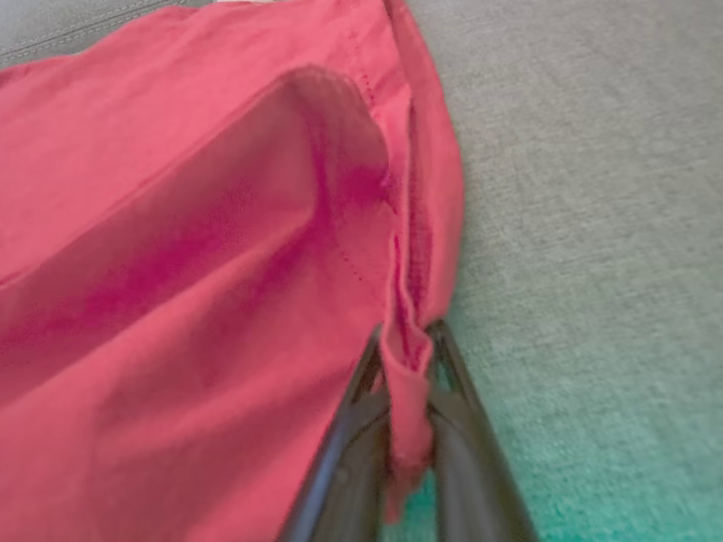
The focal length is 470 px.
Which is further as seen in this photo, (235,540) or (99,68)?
(99,68)

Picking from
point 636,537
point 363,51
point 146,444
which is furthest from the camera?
point 363,51

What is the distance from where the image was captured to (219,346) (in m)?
0.109

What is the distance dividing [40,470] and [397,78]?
13.6 cm

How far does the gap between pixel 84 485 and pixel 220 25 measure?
18.2cm

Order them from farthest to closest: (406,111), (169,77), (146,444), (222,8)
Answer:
1. (222,8)
2. (169,77)
3. (406,111)
4. (146,444)

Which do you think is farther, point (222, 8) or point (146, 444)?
point (222, 8)

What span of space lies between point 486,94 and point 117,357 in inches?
5.10

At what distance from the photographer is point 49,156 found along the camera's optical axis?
173 millimetres

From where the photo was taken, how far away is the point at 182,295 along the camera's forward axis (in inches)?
4.51

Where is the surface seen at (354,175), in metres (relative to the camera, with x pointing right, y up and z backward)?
(-0.001, 0.024, -0.120)

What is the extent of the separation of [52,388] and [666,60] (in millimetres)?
199

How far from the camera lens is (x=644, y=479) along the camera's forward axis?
8.0cm

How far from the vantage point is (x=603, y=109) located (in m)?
0.138

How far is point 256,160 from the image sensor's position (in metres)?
0.112

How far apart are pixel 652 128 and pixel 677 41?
0.160 ft

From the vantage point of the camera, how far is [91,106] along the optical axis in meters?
0.188

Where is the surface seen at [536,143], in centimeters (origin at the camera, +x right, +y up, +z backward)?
(5.1, 3.7, -13.4)

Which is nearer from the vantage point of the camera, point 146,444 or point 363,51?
point 146,444

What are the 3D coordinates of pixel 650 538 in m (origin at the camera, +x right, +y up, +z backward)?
(0.051, -0.047, -0.075)

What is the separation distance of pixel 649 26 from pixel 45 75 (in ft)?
0.786

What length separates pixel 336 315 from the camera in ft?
0.364

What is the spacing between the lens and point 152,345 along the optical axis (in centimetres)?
10.8
